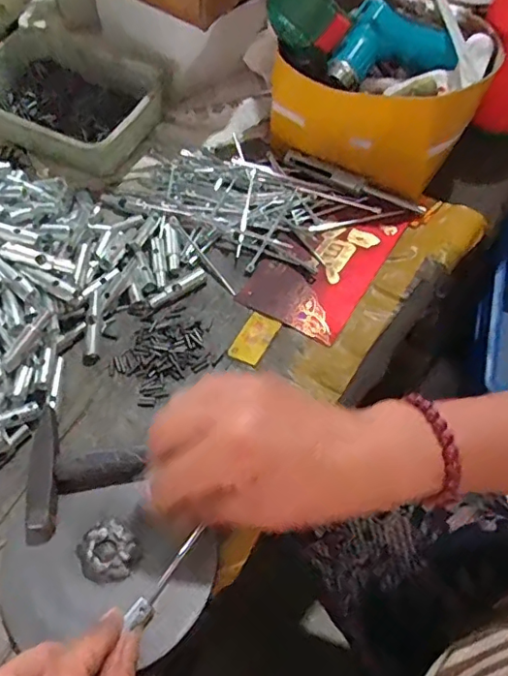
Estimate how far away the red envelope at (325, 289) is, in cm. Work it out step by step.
Endpoints: (406, 221), (326, 346)
Actual size ~ 12.3 cm
Size in pixels = sqrt((406 - 326)**2 + (346 - 221)**2) = 148 px
Focal length ~ 540 px
Distance from the camera = focal length * actual size / size in pixels = 540 * 12.3 / 148 = 44.9 cm
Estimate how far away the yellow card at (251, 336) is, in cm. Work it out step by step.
Endpoints: (267, 317), (239, 361)
Actual size ~ 4.0 cm
Size in pixels = sqrt((267 - 239)**2 + (361 - 317)**2) = 52 px
Distance from the camera = focal length * actual size / size in pixels = 540 * 4.0 / 52 = 41.5 cm
